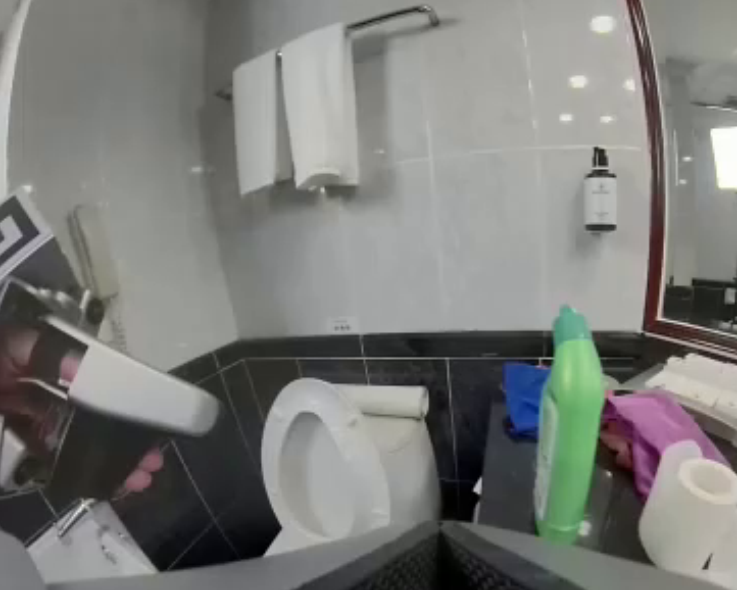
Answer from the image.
**Question:** Distance of pixel (368, 135) relative to pixel (613, 278)?
[A] 0.23 m
[B] 1.06 m
[C] 0.39 m
[D] 0.64 m
**Answer:** [D] 0.64 m

**Question:** Depth comparison between pixel (556, 450) and pixel (476, 231): which is farther?
[A] pixel (556, 450)
[B] pixel (476, 231)
**Answer:** [B] pixel (476, 231)

**Question:** How far does the camera sit from pixel (613, 278)?
[A] 0.53 m
[B] 0.92 m
[C] 0.31 m
**Answer:** [A] 0.53 m

**Question:** What depth would a depth sensor at the camera report for pixel (382, 392)?
[A] 0.50 m
[B] 0.77 m
**Answer:** [B] 0.77 m

**Question:** In the actual world, pixel (556, 450) is how far from pixel (382, 392)?
[A] 0.60 m
[B] 0.42 m
**Answer:** [A] 0.60 m

**Question:** Tell me whether pixel (368, 135) is closer to the camera than pixel (691, 378).
[A] Yes
[B] No
**Answer:** [B] No

**Question:** Pixel (476, 231) from pixel (691, 378), distance?
[A] 0.52 m
[B] 0.28 m
**Answer:** [A] 0.52 m

